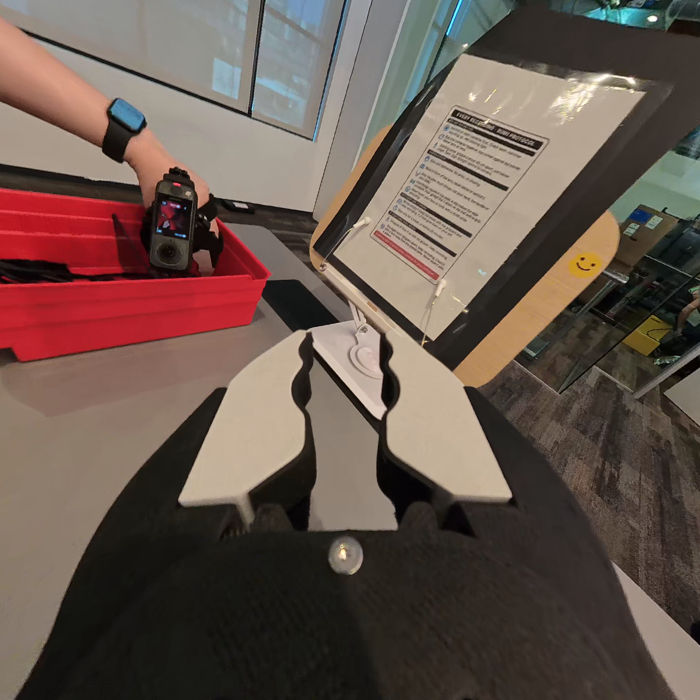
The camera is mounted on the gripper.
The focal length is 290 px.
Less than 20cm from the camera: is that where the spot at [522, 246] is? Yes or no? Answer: No
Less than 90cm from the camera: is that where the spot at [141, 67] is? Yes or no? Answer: No
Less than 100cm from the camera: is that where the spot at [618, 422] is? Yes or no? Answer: No
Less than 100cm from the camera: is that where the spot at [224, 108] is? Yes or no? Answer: No
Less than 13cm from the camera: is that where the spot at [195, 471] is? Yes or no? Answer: Yes
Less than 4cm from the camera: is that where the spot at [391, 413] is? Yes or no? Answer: No
